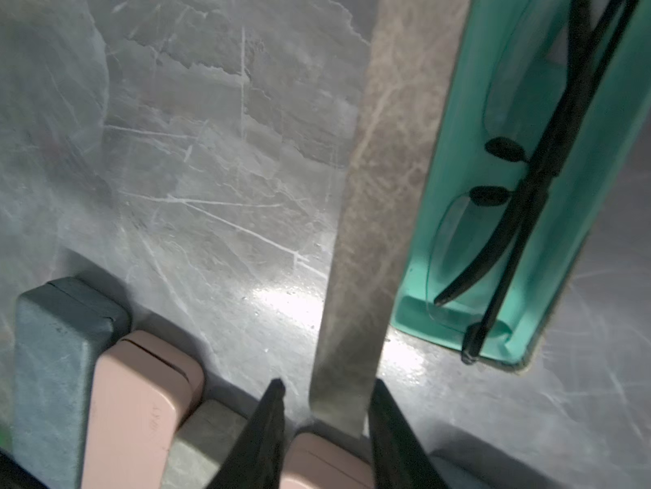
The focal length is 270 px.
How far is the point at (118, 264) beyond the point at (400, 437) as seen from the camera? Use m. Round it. 0.13
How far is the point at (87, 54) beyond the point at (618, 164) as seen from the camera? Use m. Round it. 0.05
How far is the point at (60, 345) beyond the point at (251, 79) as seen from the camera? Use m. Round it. 0.03
